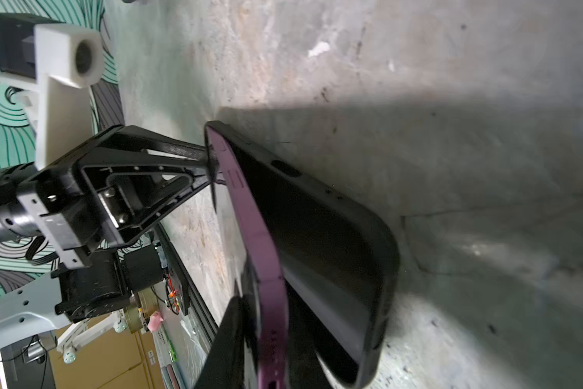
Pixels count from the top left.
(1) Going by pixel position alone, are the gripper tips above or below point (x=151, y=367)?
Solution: above
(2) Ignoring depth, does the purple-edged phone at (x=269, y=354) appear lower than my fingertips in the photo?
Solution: yes
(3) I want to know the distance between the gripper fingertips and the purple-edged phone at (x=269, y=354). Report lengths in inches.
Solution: 1.1 in
